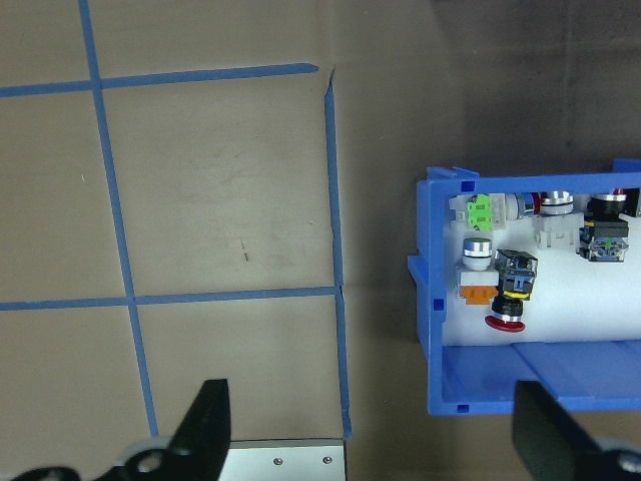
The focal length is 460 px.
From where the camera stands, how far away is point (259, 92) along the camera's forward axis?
18.77 inches

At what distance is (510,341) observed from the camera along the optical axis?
514 millimetres

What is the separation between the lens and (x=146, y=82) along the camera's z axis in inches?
18.87

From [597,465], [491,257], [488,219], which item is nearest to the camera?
[597,465]

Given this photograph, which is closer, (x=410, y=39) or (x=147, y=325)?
(x=410, y=39)

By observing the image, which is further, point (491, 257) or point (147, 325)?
point (147, 325)

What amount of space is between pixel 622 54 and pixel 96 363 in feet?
2.182

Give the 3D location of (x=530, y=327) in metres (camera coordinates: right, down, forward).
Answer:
(0.227, 0.095, 0.511)

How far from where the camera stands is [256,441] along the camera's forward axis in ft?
1.883

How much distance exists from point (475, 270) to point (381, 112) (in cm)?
18.5

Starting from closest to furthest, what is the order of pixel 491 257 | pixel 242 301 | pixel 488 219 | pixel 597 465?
pixel 597 465 → pixel 488 219 → pixel 491 257 → pixel 242 301

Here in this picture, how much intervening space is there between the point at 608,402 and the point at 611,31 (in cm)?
34.8

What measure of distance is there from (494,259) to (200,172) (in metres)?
0.322

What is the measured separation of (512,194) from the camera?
0.434 metres

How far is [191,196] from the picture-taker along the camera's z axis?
0.506m

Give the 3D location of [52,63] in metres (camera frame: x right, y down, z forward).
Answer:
(-0.282, -0.184, 0.479)

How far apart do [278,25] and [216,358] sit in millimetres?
374

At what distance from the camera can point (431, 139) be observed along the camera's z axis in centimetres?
48.0

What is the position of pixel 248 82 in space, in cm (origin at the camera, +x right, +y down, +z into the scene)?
(-7.8, -16.2, 47.5)

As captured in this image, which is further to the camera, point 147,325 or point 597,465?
point 147,325

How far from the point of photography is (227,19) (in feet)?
1.515

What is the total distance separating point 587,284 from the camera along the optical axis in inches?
19.55

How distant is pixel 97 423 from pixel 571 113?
25.64 inches
